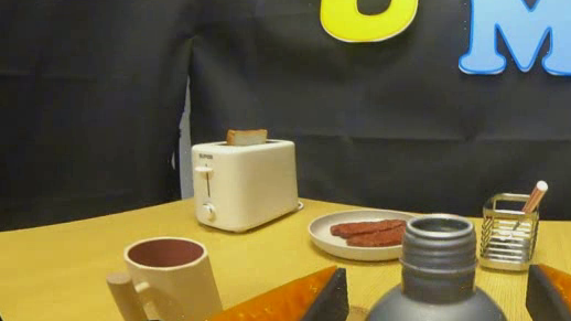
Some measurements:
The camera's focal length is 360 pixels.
Q: Compared to point column 178, row 235, how much farther from the lens is point column 466, row 206? [cm]
A: 11 cm
Q: Between point column 342, row 207 and point column 300, row 6, which is further from where the shot was taken?
A: point column 300, row 6
Q: Let me know the depth of point column 525, row 77. [cm]
A: 61 cm
